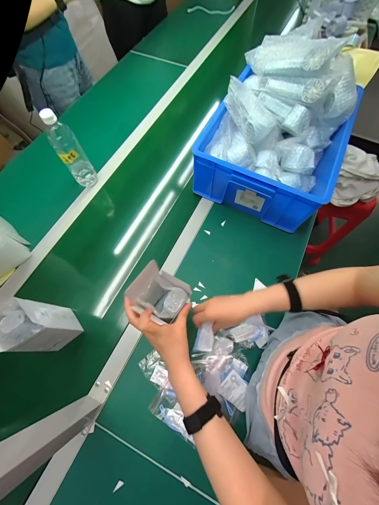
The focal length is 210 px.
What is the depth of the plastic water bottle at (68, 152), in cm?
59.5
